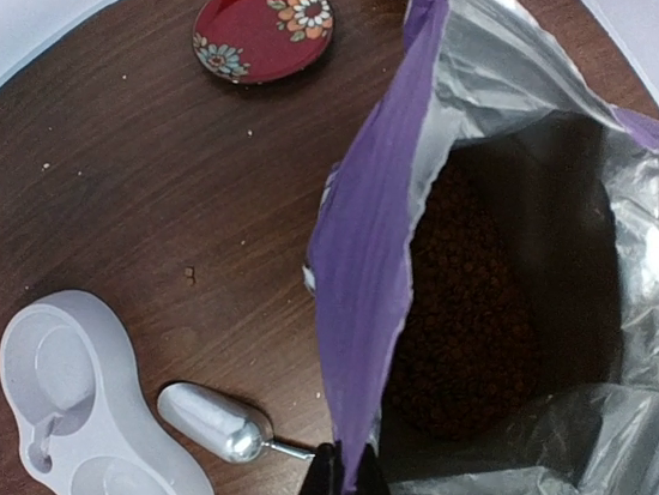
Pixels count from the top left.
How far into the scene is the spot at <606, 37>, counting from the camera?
0.433 metres

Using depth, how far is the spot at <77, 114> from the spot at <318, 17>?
0.303 metres

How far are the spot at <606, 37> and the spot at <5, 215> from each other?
0.837 metres

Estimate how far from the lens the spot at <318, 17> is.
0.405 metres

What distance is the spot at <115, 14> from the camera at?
0.418 metres

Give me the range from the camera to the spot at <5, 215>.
0.381 metres

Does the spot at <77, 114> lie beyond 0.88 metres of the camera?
nope

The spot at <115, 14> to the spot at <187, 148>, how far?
0.242 metres

